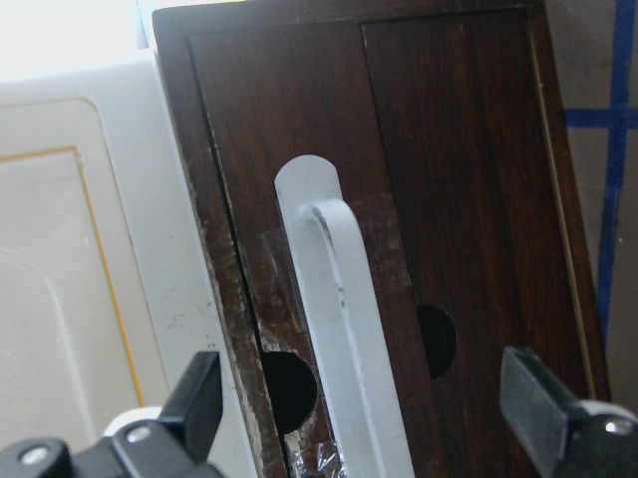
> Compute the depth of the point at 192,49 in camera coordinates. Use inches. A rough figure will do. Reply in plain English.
Looking through the camera, the point at 192,49 is about 8in away.
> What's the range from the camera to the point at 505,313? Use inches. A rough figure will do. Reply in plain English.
Seen from the camera, the point at 505,313 lies at a depth of 10in.
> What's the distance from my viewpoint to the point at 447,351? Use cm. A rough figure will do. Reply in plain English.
From the viewpoint of this photo, the point at 447,351 is 24cm away.
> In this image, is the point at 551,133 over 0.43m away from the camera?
no
